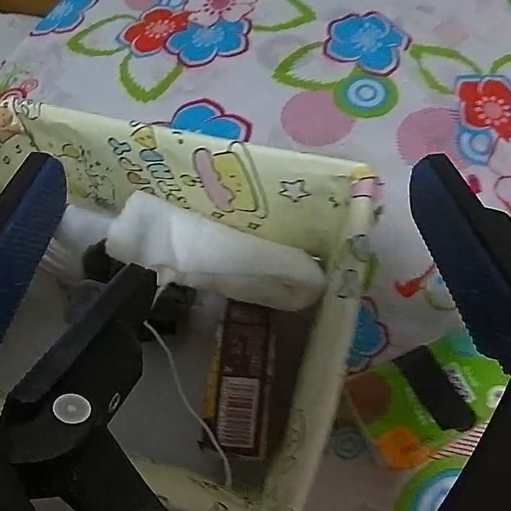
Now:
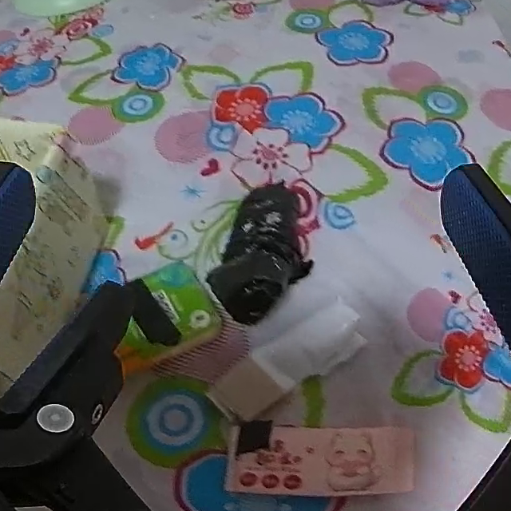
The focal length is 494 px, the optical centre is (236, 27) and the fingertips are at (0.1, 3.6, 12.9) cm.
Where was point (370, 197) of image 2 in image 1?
out of view
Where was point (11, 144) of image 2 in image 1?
[275, 182]
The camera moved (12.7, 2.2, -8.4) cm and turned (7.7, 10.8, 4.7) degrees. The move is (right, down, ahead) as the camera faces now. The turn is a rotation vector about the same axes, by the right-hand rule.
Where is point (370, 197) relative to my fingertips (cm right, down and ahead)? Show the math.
Same point in image 1: out of view, so can't triangulate
Depth by eye ~ 33.5 cm
Right of the camera ~ 9.8 cm
Down from the camera ~ 12.4 cm
From the fingertips = (right, down, depth) - fingertips = (9.8, 12.4, 33.5) - (0.1, 3.6, 12.9) = (9.7, 8.8, 20.6) cm
Between the fingers? no
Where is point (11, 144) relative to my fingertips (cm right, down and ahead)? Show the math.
Same point in image 1: (275, 182)
Lens distortion: too large to triangulate
Depth by eye ~ 28.3 cm
Right of the camera ~ -14.2 cm
Down from the camera ~ 7.4 cm
From the fingertips = (right, down, depth) - fingertips = (-14.2, 7.4, 28.3) - (0.1, 3.6, 12.9) = (-14.3, 3.8, 15.4) cm
Between the fingers? no
